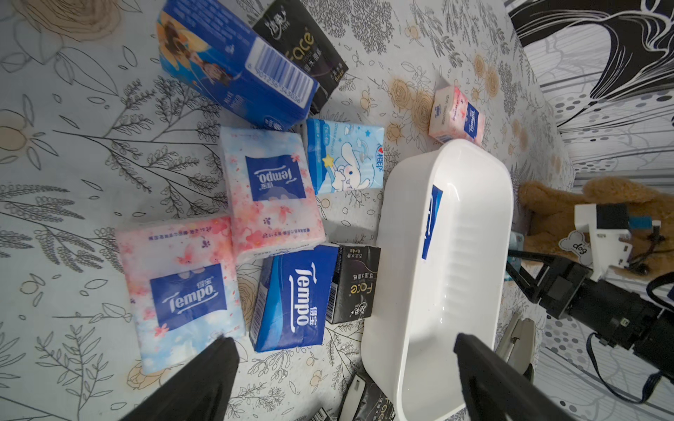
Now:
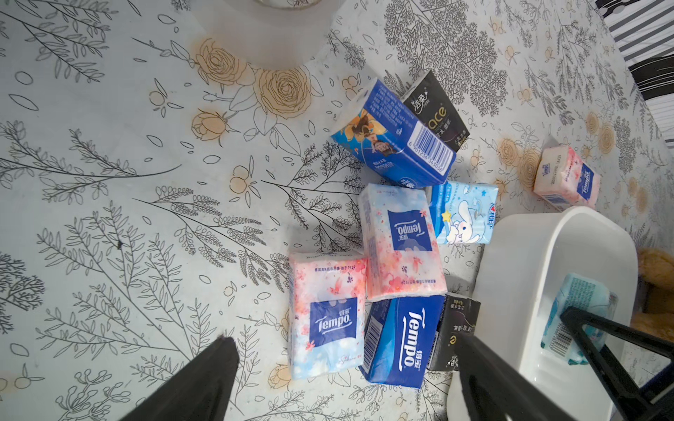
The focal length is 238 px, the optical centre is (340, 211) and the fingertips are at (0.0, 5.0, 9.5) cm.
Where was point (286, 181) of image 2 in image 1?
[101, 130]
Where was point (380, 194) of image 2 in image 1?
[235, 138]
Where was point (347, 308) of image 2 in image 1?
[207, 277]
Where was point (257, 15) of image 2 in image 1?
out of view
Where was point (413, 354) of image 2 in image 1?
[306, 312]
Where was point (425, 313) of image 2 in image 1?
[315, 267]
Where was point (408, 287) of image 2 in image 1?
[272, 240]
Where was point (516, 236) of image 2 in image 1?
[405, 176]
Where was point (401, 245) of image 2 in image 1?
[264, 195]
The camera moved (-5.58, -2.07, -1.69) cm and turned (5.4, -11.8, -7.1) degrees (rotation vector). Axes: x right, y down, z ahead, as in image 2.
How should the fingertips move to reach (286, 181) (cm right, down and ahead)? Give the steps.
Same point in image 1: (101, 130)
Lens distortion: small
Without the rotation = (101, 130) rotated by (-5.4, 11.8, 7.1) degrees = (196, 144)
Disparity in x = 196 - 286 = -90 px
Pixels from centre = 196 - 340 = -144 px
Depth = (focal length · move right - pixels from centre · move ahead) / disparity = (238 · (-5.58) - (-144) · (-1.69)) / (-90) = (-1328.04 - 243.36) / (-90) = -1571.4 / (-90) = 17.5 cm
Right of the camera = (x - centre x) · depth / focal length = (286 - 340) · 17.5 / 238 = -4.0 cm
Down from the camera = (y - centre y) · depth / focal length = (181 - 211) · 17.5 / 238 = -2.2 cm
Offset = (right, down, depth) - fingertips = (-4.0, -2.2, 17.5) - (0.0, 5.0, 9.5) = (-4.0, -7.2, 8.0) cm
If I closed now, would that point be between the fingertips? no
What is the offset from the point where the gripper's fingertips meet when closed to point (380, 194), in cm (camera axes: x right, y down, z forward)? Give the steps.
Same point in image 1: (235, 138)
Lens distortion: small
Without the rotation = (235, 138) rotated by (-5.4, 11.8, 7.1) degrees = (299, 157)
Disparity in x = 299 - 380 = -81 px
Pixels from centre = 299 - 340 = -41 px
Depth = (focal length · move right - pixels from centre · move ahead) / disparity = (238 · (-5.58) - (-41) · (-1.69)) / (-81) = (-1328.04 - 69.29) / (-81) = -1397.33 / (-81) = 17.3 cm
Right of the camera = (x - centre x) · depth / focal length = (380 - 340) · 17.3 / 238 = 2.9 cm
Down from the camera = (y - centre y) · depth / focal length = (194 - 211) · 17.3 / 238 = -1.2 cm
Offset = (right, down, depth) - fingertips = (2.9, -1.2, 17.3) - (0.0, 5.0, 9.5) = (2.9, -6.2, 7.8) cm
If I closed now, would that point be between the fingertips? no
